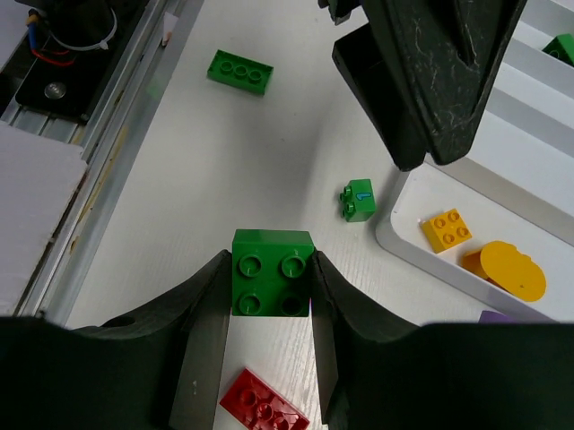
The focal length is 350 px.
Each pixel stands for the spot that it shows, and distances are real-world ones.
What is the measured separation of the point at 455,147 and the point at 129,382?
0.399 feet

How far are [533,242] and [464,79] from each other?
0.306 m

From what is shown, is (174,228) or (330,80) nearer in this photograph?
(174,228)

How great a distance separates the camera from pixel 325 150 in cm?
36.3

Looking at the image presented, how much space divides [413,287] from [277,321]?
13.1cm

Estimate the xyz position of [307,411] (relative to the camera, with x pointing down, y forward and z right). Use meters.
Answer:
(0.158, 0.287, 0.016)

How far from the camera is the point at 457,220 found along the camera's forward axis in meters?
0.328

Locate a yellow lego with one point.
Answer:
(447,229)

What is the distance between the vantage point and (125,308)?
0.979 ft

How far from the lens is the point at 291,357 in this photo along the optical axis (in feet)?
0.982

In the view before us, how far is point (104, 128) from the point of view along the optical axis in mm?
355

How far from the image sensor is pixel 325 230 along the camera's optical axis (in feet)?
1.105

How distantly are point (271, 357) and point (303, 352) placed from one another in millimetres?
28

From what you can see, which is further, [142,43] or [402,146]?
[142,43]

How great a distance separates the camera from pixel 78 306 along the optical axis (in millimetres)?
295

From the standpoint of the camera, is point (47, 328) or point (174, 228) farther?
point (174, 228)

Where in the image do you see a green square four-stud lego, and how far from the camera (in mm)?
(272, 285), 138 mm

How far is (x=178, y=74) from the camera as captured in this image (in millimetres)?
376

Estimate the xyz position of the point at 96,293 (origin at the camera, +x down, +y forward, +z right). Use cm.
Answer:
(6.3, 30.0, -16.4)
